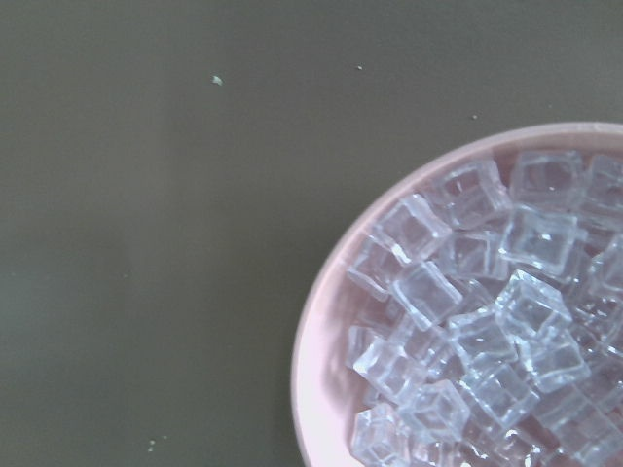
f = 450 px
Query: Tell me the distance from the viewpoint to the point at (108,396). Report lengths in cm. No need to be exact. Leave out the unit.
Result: 30
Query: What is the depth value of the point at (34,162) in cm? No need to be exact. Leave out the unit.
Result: 29
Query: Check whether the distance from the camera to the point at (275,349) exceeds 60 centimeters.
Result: No.
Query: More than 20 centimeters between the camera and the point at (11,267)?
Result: Yes.
